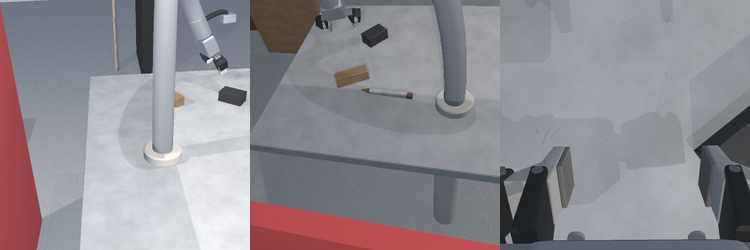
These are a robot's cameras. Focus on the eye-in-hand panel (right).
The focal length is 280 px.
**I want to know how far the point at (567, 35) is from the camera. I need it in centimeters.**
20.5 cm

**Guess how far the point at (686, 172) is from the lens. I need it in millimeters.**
208 mm

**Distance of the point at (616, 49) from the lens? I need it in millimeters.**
207 mm

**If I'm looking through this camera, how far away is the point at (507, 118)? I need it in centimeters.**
20.3 cm

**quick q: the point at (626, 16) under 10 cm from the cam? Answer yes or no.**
No

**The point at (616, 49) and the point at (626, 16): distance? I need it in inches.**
1.0 in

